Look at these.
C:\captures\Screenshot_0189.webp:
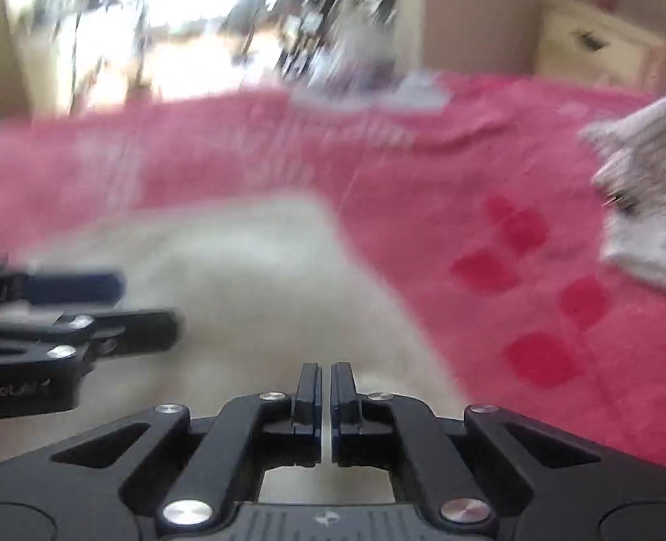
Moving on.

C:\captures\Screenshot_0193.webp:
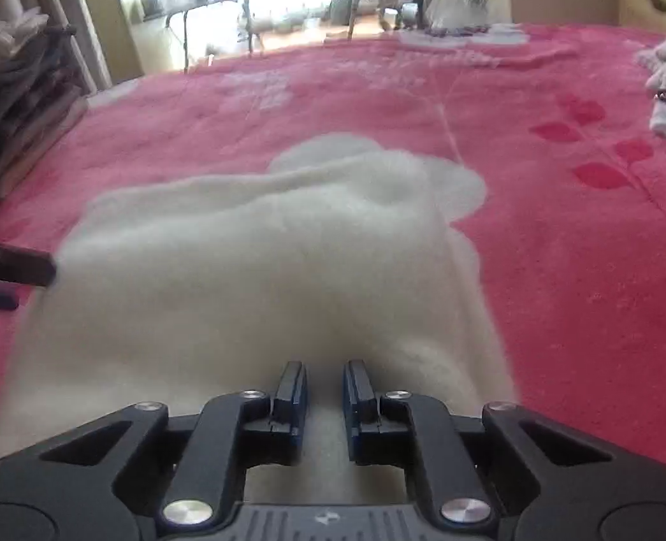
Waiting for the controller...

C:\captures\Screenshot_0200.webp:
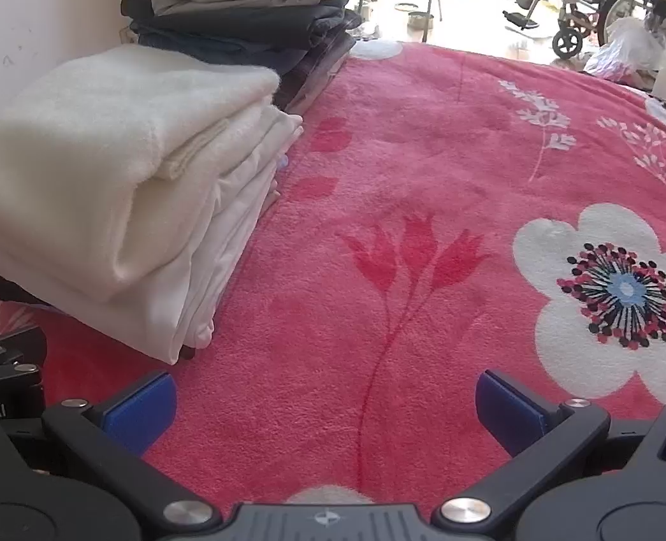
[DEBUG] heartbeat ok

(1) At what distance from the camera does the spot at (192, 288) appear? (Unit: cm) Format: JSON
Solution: {"estimate_cm": 32.0}
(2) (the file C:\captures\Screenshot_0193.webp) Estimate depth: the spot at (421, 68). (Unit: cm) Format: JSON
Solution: {"estimate_cm": 55.9}
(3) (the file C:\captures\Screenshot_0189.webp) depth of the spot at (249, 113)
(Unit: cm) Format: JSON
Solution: {"estimate_cm": 50.8}
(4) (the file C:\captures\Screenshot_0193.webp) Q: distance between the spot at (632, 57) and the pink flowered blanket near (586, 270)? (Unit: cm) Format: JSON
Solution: {"estimate_cm": 50.9}
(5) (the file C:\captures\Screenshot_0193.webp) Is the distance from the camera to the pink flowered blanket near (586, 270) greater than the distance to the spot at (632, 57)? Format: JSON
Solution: {"estimate": false}
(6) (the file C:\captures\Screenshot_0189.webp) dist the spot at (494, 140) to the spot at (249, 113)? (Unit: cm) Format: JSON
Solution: {"estimate_cm": 27.1}
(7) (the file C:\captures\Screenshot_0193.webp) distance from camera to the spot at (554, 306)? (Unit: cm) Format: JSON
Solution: {"estimate_cm": 23.3}
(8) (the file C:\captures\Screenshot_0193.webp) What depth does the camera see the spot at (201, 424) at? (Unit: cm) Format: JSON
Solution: {"estimate_cm": 8.1}
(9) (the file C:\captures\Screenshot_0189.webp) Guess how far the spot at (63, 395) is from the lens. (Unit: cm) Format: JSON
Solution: {"estimate_cm": 12.1}
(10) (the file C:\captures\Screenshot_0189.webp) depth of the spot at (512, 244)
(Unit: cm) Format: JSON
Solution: {"estimate_cm": 35.9}
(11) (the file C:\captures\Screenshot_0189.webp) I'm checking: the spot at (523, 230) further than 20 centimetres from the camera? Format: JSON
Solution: {"estimate": true}
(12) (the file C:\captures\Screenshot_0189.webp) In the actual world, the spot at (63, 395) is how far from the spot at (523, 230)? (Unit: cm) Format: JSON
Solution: {"estimate_cm": 35.1}
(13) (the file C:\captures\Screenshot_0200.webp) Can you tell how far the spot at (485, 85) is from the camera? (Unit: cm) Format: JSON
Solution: {"estimate_cm": 63.3}
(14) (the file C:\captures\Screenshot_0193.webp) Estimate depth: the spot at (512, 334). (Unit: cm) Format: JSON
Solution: {"estimate_cm": 22.5}
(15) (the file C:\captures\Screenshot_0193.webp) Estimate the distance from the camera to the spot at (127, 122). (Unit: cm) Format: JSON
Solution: {"estimate_cm": 59.1}
